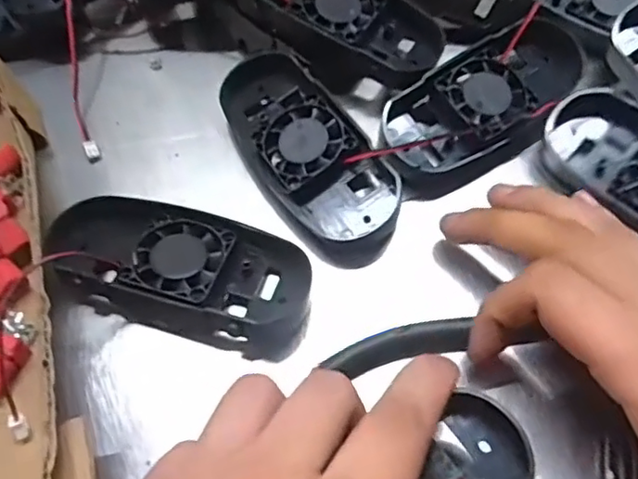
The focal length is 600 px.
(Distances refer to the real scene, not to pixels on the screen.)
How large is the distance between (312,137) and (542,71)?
13.3 cm

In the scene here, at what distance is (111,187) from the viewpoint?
0.34 m

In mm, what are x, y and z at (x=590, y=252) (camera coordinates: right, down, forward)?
(99, 5, 220)

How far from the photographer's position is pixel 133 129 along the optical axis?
35.3cm

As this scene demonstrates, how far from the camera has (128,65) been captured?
349mm

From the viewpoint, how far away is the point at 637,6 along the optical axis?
11.90 inches

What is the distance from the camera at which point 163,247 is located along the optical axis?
0.26 m

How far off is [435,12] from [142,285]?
211 millimetres

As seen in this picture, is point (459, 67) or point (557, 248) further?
point (459, 67)

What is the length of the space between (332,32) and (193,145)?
0.392 feet

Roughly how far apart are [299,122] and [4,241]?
0.14 meters

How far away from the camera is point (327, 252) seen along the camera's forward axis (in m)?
0.28

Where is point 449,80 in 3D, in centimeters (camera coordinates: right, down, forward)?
(6.4, -7.8, 29.5)

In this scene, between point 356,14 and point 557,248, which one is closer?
point 557,248

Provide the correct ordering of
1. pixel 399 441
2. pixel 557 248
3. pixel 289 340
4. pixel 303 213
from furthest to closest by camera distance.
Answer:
pixel 303 213 > pixel 289 340 > pixel 557 248 > pixel 399 441

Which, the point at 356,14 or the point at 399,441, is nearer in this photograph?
the point at 399,441

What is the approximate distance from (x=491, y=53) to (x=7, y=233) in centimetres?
24.4

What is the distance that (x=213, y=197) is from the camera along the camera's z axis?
38.1cm

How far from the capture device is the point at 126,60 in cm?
34.8

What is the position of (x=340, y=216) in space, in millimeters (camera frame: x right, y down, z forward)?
(10, -10, 277)

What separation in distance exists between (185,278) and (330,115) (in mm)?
104

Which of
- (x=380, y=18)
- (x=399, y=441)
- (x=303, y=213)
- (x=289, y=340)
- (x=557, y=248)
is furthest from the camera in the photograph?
(x=380, y=18)

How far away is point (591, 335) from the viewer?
19.7 centimetres
